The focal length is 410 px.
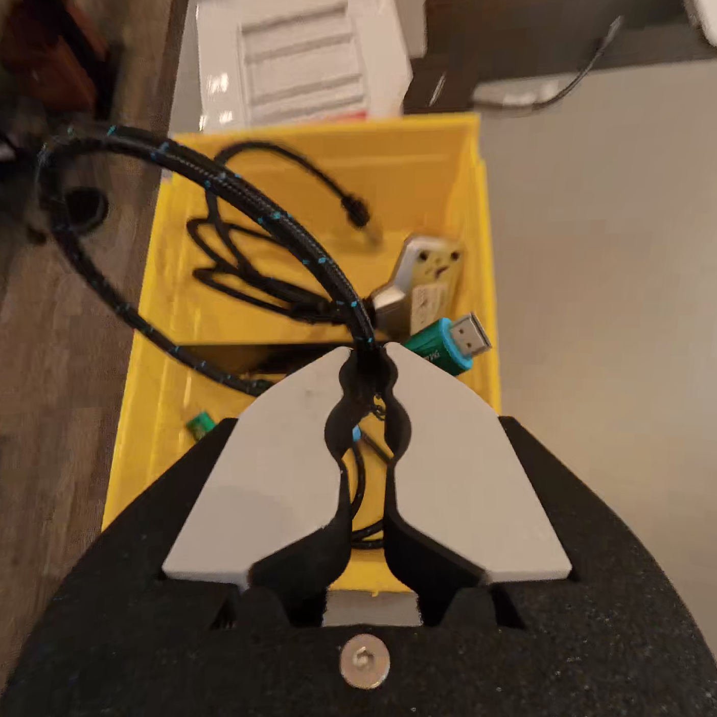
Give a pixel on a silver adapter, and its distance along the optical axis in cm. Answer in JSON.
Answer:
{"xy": [429, 273], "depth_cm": 27.7}

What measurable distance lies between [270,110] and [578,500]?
479 millimetres

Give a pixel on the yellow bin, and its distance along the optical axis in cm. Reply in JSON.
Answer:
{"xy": [479, 220], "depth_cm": 25.0}

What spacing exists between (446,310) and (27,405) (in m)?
1.876

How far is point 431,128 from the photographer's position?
28.0cm

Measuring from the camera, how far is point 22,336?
1.710 metres

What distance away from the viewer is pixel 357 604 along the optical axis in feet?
0.929

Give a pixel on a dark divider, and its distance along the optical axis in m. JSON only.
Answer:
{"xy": [248, 352], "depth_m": 0.284}

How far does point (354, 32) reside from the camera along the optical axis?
0.459 meters

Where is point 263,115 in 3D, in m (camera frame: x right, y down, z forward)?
(-0.096, -0.246, 0.440)

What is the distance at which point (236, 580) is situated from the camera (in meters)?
0.061

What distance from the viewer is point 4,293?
1798 mm

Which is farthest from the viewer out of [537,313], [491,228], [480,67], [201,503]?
[480,67]

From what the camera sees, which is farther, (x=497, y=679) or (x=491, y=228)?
(x=491, y=228)

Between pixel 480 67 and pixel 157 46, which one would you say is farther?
pixel 157 46

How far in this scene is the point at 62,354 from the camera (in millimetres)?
1654

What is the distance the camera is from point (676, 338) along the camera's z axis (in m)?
0.315

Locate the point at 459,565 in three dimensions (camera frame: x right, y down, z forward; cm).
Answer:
(1.6, 3.3, 6.3)

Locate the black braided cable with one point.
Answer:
(216, 180)

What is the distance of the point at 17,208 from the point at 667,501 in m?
2.527

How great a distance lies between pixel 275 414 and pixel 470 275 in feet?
0.671
